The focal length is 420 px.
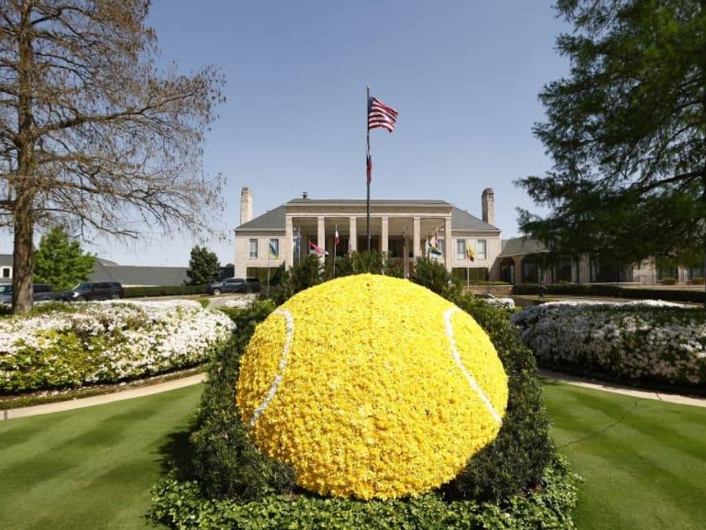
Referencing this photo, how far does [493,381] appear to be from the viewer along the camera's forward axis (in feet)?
14.4

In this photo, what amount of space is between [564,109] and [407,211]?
101 feet

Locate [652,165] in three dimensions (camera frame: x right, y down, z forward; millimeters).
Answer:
(9137, -3006, 12307)

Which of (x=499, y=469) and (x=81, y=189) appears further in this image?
(x=81, y=189)

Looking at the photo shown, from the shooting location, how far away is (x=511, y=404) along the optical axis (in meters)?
4.60

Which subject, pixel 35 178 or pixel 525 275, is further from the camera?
pixel 525 275

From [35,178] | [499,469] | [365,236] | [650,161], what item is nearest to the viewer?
[499,469]

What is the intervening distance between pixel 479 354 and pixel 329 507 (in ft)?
7.05

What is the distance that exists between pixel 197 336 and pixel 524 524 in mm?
11073

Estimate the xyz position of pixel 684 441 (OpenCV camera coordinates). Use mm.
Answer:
(5146, 2734, 6060)

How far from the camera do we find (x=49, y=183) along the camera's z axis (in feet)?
34.7

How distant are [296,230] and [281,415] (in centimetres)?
4459

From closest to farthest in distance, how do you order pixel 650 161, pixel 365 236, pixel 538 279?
pixel 650 161, pixel 538 279, pixel 365 236

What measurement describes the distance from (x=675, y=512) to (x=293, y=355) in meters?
4.35

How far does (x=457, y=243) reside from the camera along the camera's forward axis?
2002 inches

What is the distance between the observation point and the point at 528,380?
486 centimetres

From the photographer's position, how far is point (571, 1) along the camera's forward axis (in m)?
13.1

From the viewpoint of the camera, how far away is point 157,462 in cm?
569

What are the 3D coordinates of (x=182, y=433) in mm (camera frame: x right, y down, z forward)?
(-2797, 2783, 6917)

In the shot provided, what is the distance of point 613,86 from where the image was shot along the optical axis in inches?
487

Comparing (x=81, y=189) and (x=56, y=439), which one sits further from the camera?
(x=81, y=189)

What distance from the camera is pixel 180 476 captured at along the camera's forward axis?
4972mm

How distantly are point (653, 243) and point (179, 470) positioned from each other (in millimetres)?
12158
